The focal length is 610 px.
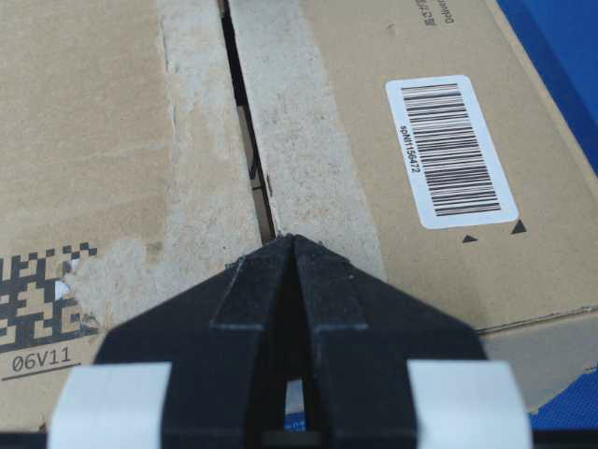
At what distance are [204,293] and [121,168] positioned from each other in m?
0.09

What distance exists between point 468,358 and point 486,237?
93mm

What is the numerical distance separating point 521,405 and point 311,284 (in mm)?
51

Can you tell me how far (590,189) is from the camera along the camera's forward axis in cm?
17.9

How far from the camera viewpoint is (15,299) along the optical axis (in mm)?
167

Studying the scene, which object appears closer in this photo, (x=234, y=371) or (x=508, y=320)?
(x=234, y=371)

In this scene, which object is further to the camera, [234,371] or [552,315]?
[552,315]

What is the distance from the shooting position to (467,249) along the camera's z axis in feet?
0.56

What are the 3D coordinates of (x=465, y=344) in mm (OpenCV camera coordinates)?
(25, 16, 89)

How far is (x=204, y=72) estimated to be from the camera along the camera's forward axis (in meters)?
0.21

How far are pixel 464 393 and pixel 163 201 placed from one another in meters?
0.12

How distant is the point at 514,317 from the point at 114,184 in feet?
0.40

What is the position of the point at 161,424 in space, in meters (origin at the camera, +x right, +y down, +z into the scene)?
(-0.017, 0.024, 0.078)

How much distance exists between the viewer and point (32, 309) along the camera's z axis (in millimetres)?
165

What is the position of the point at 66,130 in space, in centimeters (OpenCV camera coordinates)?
(-7.4, -3.3, 19.7)

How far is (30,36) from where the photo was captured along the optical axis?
221 mm

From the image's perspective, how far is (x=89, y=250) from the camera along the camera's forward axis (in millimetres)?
174

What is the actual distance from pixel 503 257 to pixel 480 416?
0.316 ft

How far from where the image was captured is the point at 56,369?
6.17 inches

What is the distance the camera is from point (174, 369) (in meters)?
0.08

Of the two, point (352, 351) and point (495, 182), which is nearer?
point (352, 351)
